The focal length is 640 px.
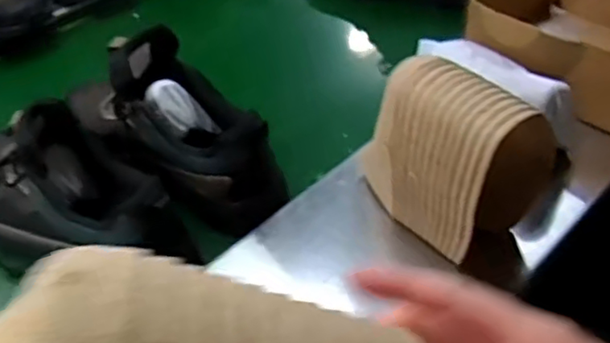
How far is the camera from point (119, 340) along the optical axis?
14.8 centimetres

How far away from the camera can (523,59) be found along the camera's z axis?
76.4 cm

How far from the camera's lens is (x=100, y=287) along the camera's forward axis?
0.155 meters

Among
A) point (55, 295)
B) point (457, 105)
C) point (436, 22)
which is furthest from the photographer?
point (436, 22)

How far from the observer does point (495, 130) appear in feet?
1.601

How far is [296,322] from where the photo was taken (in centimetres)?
17.3

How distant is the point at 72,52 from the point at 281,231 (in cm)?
54.0

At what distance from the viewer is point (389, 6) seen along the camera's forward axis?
101.5 cm

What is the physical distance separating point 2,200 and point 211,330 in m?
0.554

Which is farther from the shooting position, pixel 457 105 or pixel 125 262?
pixel 457 105

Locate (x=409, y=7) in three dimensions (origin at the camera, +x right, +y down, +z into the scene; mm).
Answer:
(166, -261, 1020)

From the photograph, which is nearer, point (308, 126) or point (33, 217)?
point (33, 217)

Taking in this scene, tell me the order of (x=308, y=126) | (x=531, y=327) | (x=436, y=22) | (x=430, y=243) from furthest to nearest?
1. (x=436, y=22)
2. (x=308, y=126)
3. (x=430, y=243)
4. (x=531, y=327)

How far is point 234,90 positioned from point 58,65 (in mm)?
329

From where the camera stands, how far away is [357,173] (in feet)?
2.245

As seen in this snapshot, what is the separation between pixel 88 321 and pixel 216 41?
0.809m

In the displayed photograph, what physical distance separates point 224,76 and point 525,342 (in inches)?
26.75

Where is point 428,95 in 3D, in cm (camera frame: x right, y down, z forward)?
(10.1, -6.2, 52.2)

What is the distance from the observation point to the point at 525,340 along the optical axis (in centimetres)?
24.6

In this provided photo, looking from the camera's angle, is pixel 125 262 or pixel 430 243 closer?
pixel 125 262

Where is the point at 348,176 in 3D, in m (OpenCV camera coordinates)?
(0.047, 0.006, 0.692)

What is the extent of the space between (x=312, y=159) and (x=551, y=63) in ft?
0.977

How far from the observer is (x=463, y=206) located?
0.531 m
